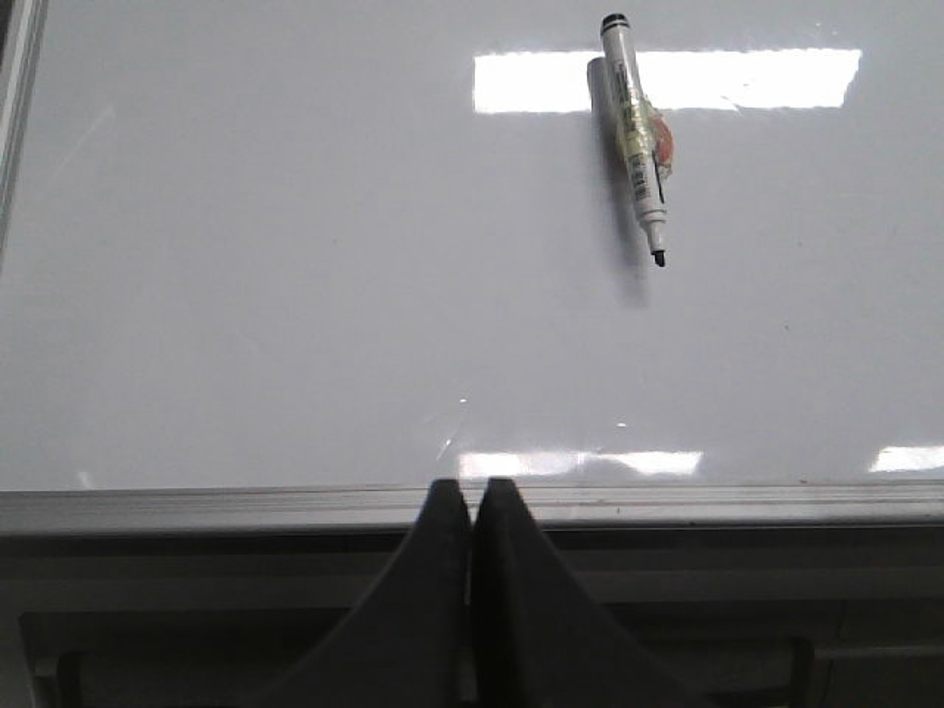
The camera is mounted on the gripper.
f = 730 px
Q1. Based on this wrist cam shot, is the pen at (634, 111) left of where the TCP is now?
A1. No

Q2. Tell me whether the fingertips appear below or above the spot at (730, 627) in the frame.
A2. Above

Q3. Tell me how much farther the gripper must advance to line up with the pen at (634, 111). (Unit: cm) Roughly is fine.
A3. Around 28 cm

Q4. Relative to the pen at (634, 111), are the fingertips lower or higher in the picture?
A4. Lower

